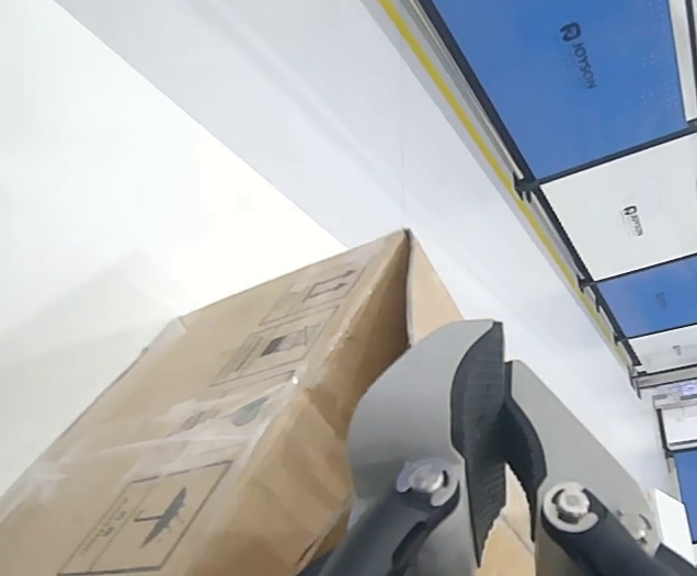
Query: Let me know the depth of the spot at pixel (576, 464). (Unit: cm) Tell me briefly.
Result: The spot at pixel (576, 464) appears at a camera distance of 9 cm.
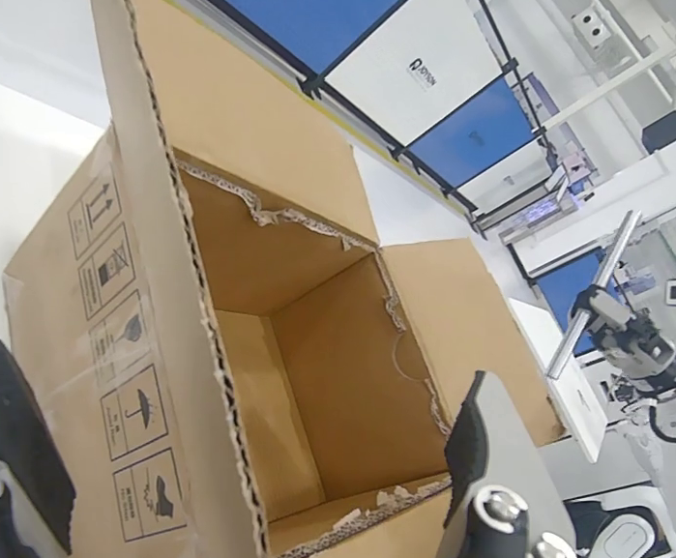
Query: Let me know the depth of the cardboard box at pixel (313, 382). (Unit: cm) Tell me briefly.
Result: The cardboard box at pixel (313, 382) appears at a camera distance of 50 cm.
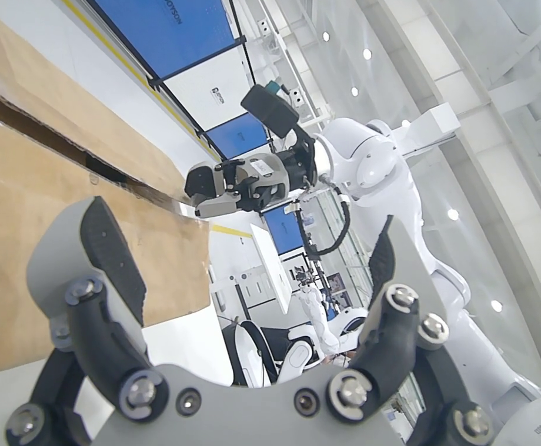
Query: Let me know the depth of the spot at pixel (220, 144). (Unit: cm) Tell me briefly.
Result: The spot at pixel (220, 144) appears at a camera distance of 478 cm.
